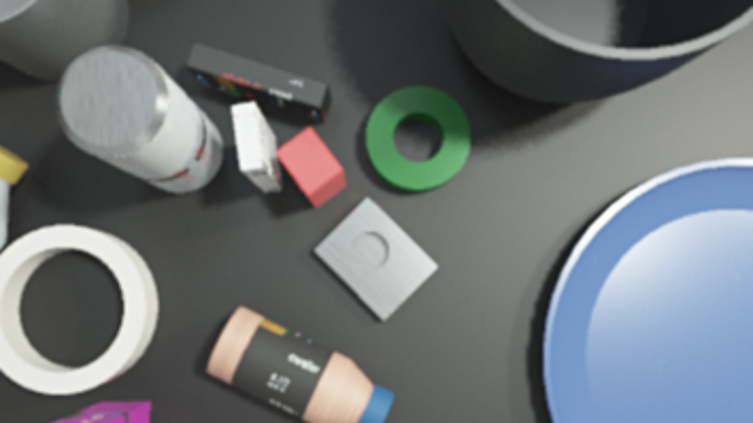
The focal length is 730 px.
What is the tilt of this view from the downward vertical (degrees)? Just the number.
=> 6
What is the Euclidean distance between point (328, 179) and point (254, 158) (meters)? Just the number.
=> 0.05
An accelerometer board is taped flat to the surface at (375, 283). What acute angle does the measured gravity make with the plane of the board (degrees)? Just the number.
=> 90
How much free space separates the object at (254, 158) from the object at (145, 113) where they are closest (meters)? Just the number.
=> 0.02
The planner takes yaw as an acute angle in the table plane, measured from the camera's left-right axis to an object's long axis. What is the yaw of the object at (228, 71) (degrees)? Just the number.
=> 18
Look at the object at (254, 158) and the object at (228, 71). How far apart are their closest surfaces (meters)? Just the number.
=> 0.02
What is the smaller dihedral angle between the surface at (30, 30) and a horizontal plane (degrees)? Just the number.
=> 89
